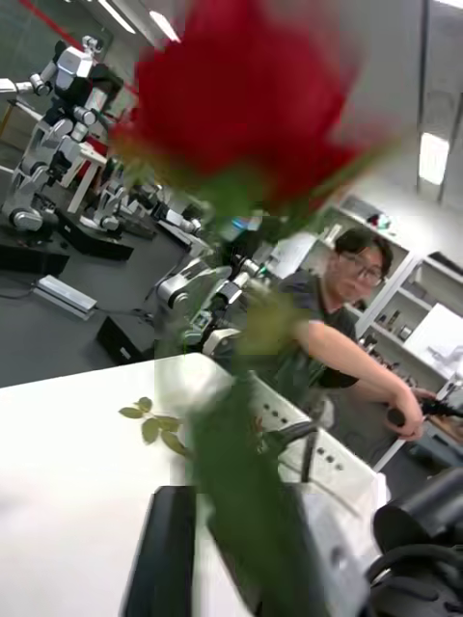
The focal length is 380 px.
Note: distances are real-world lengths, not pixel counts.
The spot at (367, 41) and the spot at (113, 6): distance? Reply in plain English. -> Somewhere around 3.82 meters.
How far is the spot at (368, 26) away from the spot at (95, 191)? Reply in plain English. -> Estimated: 3.38 meters.
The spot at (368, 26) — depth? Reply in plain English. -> It's roughly 3.14 meters from the lens.
